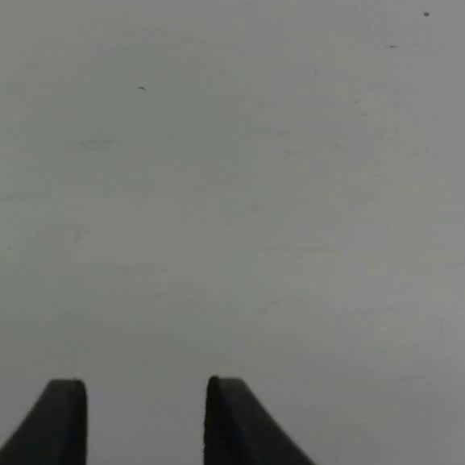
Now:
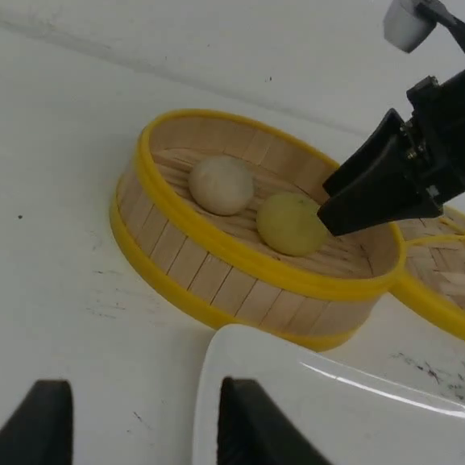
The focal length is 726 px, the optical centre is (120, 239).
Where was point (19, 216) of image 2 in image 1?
[423, 14]
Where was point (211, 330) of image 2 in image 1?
out of view
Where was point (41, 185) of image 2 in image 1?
out of view
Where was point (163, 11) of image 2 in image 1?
out of view
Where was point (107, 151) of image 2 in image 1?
out of view
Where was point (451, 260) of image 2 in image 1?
out of view
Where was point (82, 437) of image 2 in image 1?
out of view
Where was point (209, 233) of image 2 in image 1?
out of view
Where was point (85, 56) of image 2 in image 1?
out of view
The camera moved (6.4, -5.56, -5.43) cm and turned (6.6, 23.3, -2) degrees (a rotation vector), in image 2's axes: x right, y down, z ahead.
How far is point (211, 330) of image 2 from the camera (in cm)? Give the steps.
Match in image 1: out of view, so can't triangulate
Depth by eye ~ 48.4 cm
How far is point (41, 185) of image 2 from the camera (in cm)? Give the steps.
Match in image 1: out of view, so can't triangulate
Depth by eye ~ 54.5 cm
